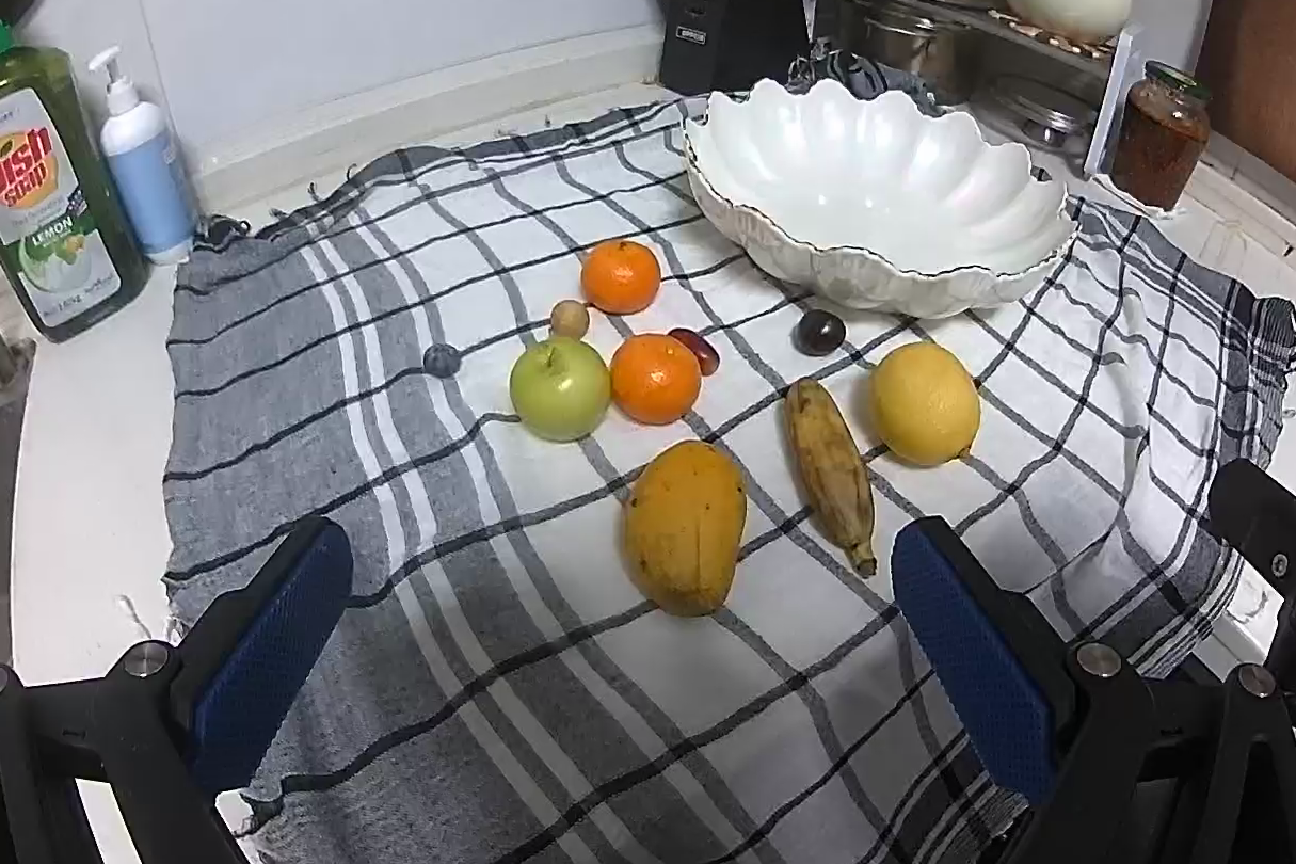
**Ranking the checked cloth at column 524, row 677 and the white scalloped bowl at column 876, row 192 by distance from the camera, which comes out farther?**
the white scalloped bowl

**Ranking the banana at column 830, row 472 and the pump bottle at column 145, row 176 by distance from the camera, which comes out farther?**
the pump bottle

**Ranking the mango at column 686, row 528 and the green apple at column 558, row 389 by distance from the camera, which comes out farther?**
the green apple

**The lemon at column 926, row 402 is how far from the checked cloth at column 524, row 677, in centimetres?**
21.4 cm

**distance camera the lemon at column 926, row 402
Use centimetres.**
28.2 cm

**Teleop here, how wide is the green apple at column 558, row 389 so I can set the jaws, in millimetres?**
48 mm

